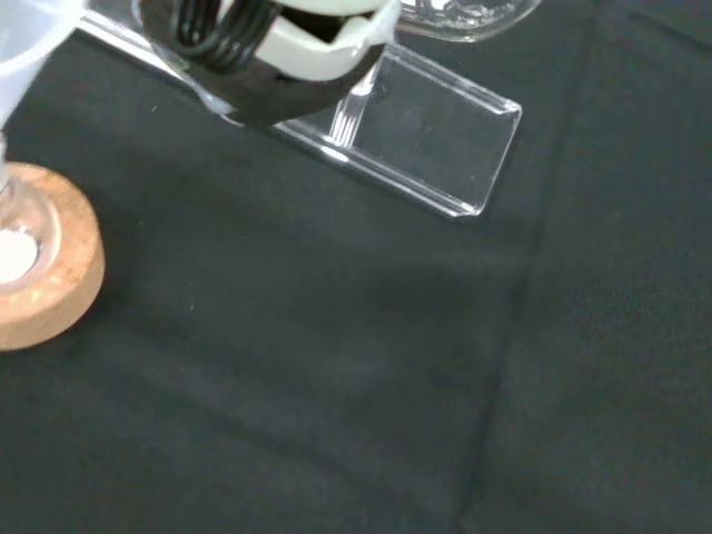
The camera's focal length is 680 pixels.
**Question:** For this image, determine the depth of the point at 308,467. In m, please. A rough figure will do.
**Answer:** Looks like 0.32 m.

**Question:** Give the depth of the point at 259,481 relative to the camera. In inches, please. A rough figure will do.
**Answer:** Around 12 in.

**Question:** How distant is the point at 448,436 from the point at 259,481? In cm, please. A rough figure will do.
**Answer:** It comes to 10 cm.

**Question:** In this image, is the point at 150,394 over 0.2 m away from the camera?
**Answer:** yep

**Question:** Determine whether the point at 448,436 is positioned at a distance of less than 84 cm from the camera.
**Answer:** yep

